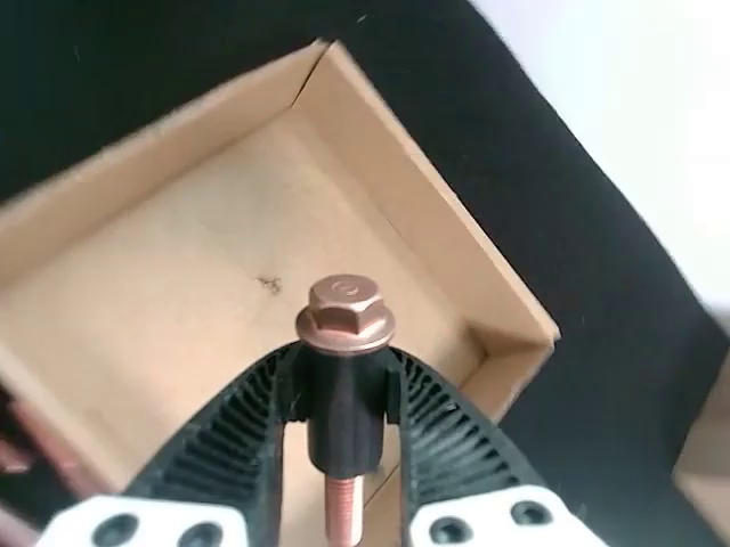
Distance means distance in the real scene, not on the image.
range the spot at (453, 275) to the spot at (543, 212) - 91 mm
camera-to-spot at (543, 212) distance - 306 mm
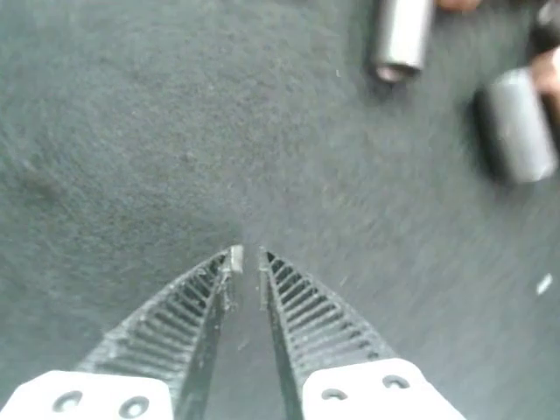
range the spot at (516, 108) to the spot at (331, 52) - 64 mm
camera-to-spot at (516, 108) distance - 131 mm
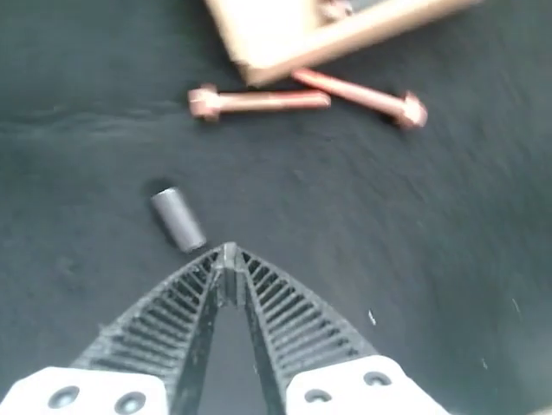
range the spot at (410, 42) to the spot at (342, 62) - 42 mm
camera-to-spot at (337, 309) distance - 234 mm
